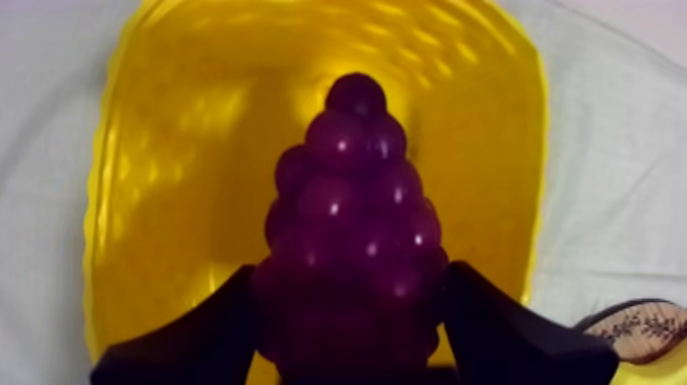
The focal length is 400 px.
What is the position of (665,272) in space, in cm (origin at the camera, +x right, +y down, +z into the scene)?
(30.2, 7.2, 27.4)

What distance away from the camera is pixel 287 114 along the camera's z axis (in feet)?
0.829

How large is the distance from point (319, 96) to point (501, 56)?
125 millimetres

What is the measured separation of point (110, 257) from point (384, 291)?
123 mm

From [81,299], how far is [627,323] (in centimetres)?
44.4

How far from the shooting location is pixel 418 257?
11.4cm

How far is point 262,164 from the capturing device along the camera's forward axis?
0.252 meters

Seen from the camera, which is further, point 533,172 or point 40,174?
point 40,174

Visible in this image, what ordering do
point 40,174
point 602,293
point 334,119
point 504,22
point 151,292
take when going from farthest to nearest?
point 602,293
point 40,174
point 151,292
point 504,22
point 334,119

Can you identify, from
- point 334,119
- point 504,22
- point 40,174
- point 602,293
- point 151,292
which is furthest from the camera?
point 602,293

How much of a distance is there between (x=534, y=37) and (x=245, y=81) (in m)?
0.220

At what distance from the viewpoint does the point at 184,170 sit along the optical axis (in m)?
0.221

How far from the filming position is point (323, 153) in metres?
0.114

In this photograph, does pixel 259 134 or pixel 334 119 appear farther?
pixel 259 134

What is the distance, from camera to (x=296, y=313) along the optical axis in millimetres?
109

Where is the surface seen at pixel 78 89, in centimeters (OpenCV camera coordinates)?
(-20.5, -8.2, 24.7)

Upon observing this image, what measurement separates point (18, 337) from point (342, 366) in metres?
0.322

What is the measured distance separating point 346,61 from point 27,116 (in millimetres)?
264

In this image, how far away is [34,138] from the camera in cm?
24.5

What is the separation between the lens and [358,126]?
11.4cm

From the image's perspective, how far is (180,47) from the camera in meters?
0.178

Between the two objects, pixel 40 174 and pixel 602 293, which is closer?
pixel 40 174

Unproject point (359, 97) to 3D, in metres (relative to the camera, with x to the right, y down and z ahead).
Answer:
(0.005, -0.030, 0.119)
